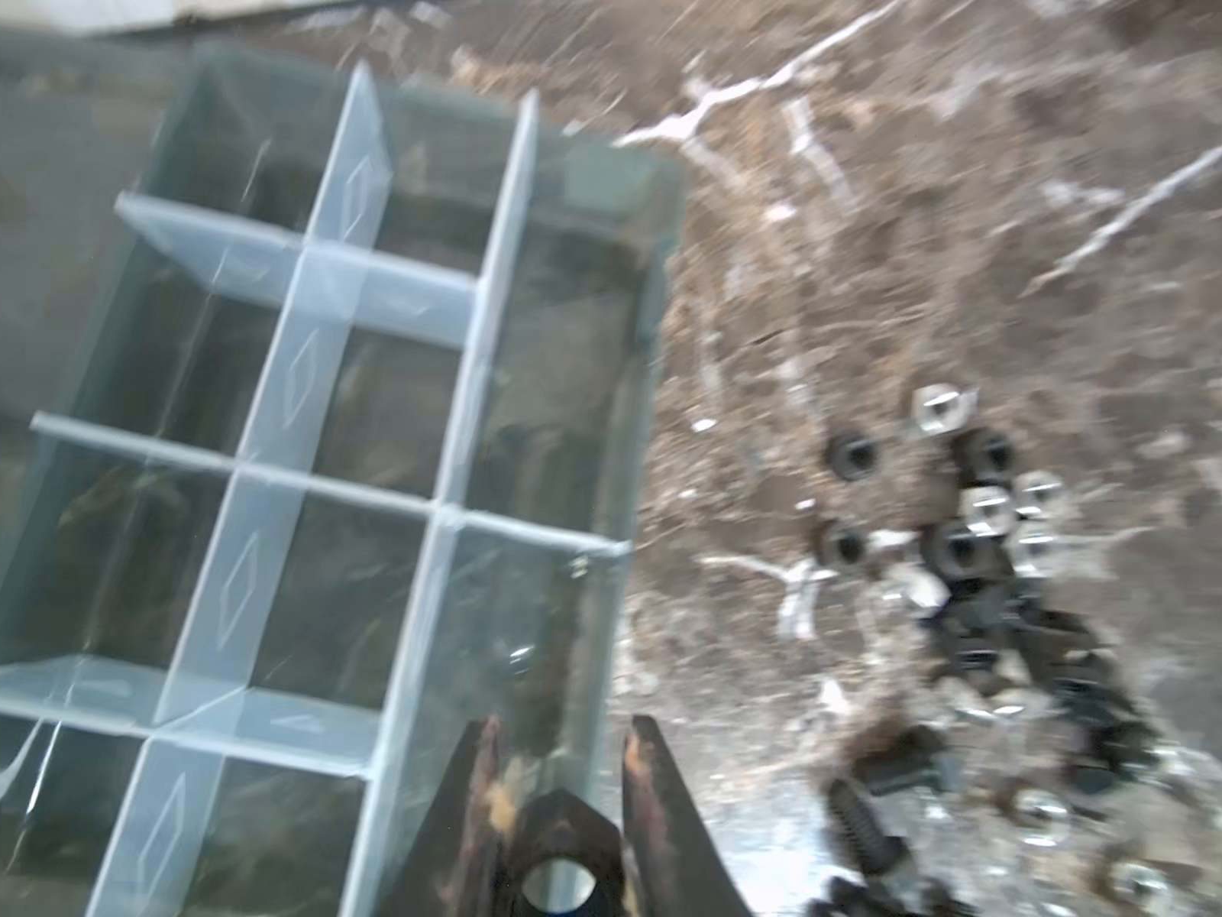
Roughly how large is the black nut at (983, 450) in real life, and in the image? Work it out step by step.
Physical span: about 2.5 cm
Edge pixels: (983, 485), (984, 427)
Apparent span = sqrt((984 - 983)^2 + (485 - 427)^2) = 58 px
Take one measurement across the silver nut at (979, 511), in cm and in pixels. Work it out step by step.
Physical span: about 2.7 cm
Edge pixels: (959, 511), (1016, 511)
Apparent span = 1016 - 959 = 57 px
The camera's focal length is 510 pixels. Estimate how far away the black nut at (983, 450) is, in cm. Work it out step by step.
Distance from the camera = focal length * physical span / apparent span = 510 * 2.5 / 58 = 22.0 cm
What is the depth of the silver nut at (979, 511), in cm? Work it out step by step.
Distance from the camera = focal length * physical span / apparent span = 510 * 2.7 / 57 = 24.2 cm
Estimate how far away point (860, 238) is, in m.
0.266
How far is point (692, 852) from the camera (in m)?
0.064
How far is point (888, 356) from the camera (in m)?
0.254
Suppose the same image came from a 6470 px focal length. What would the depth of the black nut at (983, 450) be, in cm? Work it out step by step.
Distance from the camera = focal length * physical span / apparent span = 6470 * 2.5 / 58 = 278.9 cm
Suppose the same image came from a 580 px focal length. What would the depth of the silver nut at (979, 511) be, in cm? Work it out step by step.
Distance from the camera = focal length * physical span / apparent span = 580 * 2.7 / 57 = 27.5 cm
